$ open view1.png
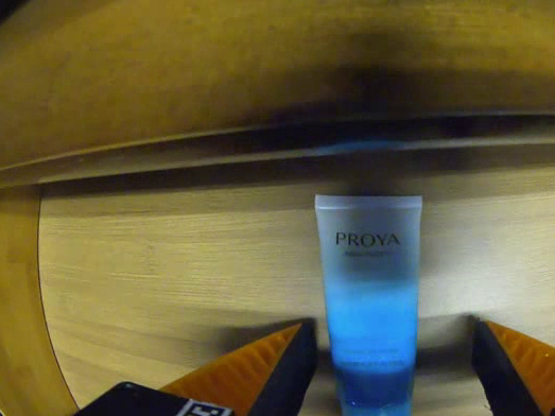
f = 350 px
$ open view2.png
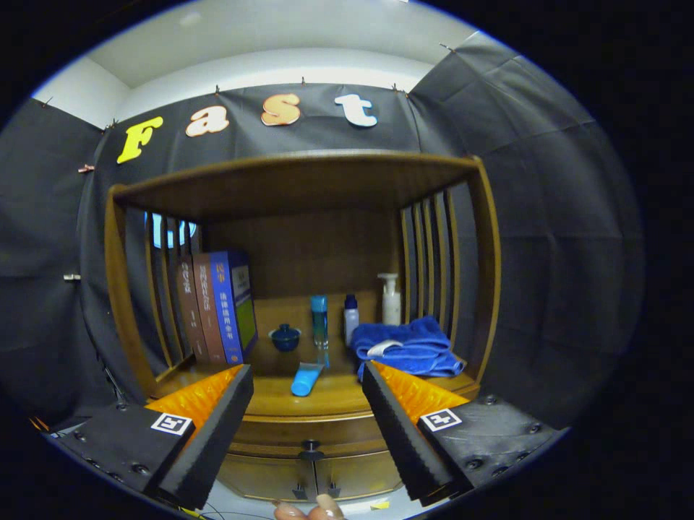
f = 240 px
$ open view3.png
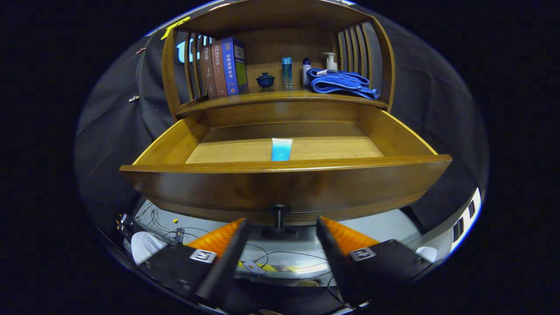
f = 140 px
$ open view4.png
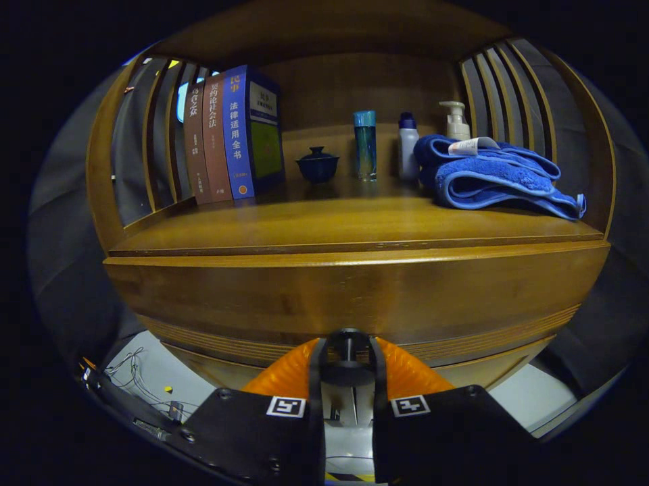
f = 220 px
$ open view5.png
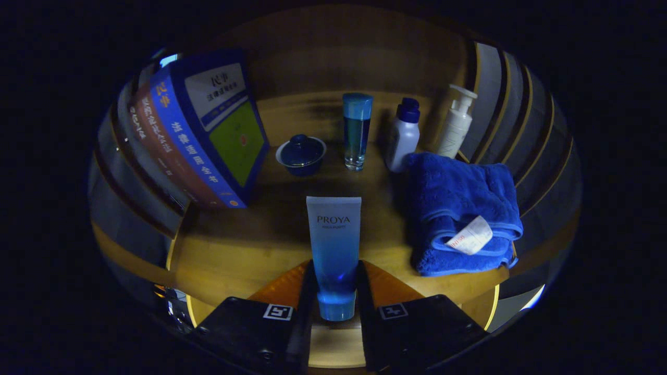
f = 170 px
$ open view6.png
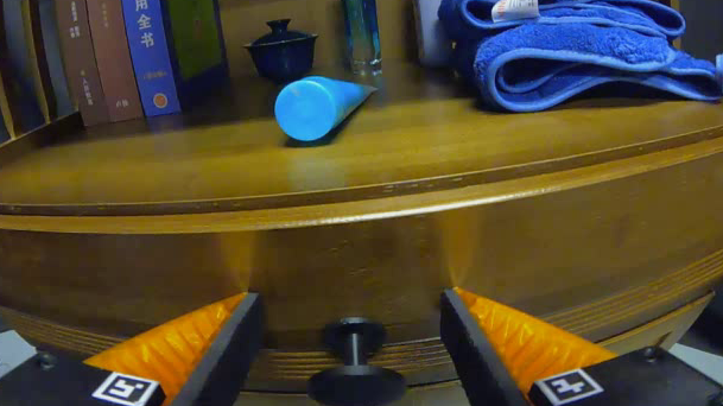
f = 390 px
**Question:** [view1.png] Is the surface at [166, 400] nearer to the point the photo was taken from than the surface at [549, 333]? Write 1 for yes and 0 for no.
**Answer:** 1

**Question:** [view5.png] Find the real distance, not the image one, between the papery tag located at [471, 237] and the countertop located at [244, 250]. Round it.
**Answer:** Approx. 0.26 m

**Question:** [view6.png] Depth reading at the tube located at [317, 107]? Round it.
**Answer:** Approx. 0.18 m

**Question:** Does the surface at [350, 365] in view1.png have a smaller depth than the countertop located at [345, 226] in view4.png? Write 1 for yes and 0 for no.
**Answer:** 1

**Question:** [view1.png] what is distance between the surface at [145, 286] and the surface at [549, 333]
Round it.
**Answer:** Approx. 0.22 m

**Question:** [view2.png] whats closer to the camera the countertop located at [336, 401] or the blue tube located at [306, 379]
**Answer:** The countertop

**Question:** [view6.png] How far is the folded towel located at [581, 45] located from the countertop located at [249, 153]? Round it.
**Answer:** Approx. 0.18 m

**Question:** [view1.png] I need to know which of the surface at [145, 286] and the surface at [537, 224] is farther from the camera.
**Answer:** The surface at [145, 286]

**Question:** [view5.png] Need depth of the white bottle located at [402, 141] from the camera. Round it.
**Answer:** Approx. 0.21 m

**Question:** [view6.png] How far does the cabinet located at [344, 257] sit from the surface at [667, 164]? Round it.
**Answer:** Approx. 0.14 m

